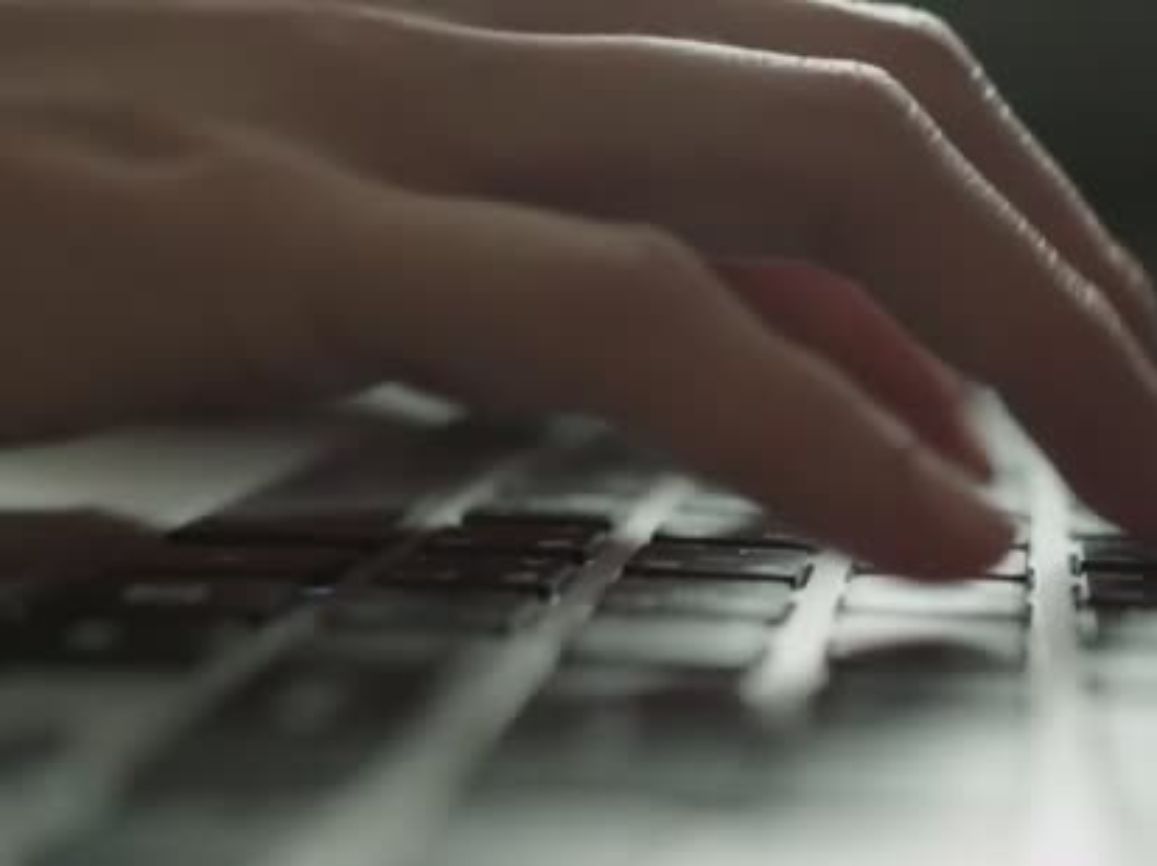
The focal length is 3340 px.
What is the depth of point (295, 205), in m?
0.206
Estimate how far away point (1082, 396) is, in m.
0.230
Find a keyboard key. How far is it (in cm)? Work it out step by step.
Position in the image: (631, 741)
Endpoints: (486, 760), (766, 732)
Size in the image = √((766 − 486)² + (760 − 732)²) = 281 px
Real size ≈ 1.5 cm
Distance from the camera = focal length × real size / size in the image = 3340 × 1.5 / 281 = 17.8 cm
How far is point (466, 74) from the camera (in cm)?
22.2
